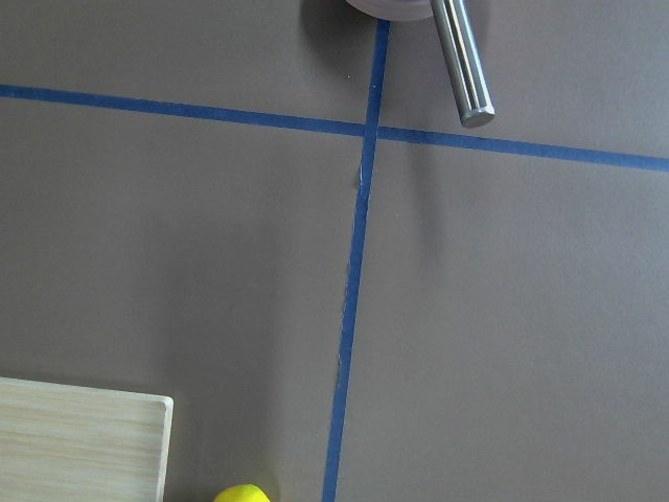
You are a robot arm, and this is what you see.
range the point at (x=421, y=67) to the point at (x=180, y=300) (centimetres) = 27.0
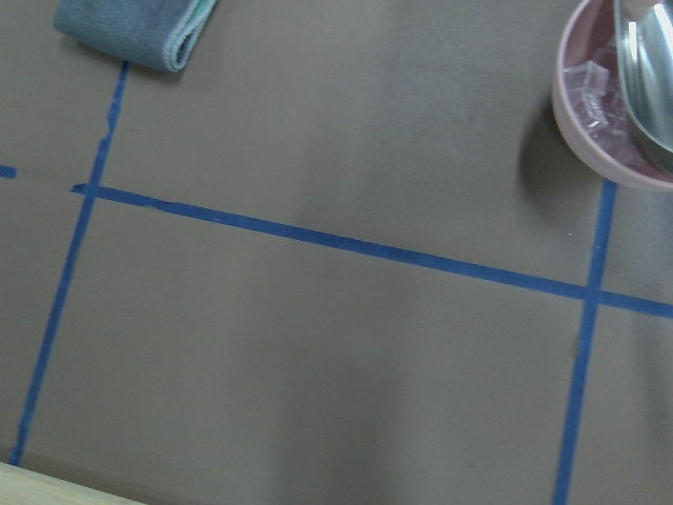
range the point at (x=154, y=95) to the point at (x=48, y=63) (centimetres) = 10.5
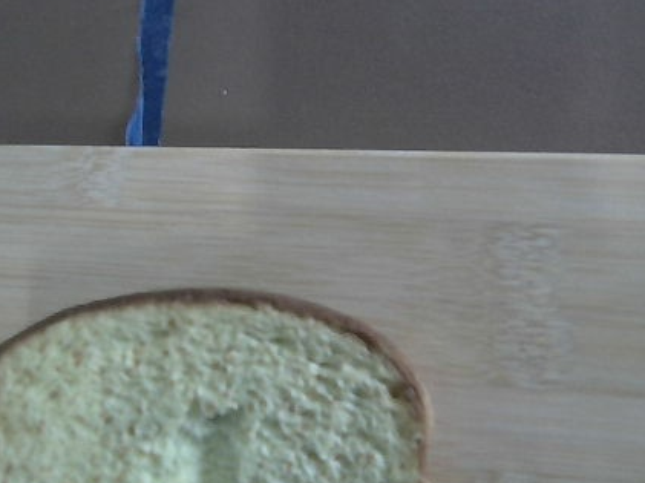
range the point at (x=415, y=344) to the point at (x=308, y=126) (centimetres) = 6.8
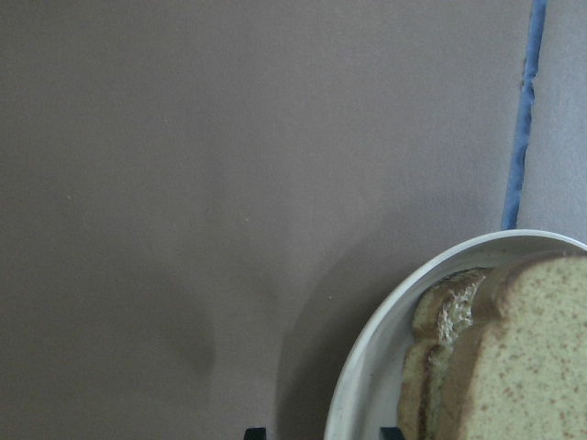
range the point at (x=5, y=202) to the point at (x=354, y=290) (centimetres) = 15.0
